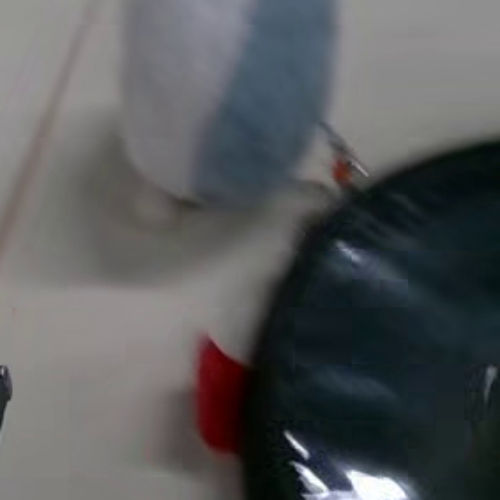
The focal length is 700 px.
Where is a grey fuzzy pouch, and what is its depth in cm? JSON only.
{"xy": [227, 53], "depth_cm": 16.6}
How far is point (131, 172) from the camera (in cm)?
22.0
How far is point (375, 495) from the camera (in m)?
0.14
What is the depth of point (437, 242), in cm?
17.7
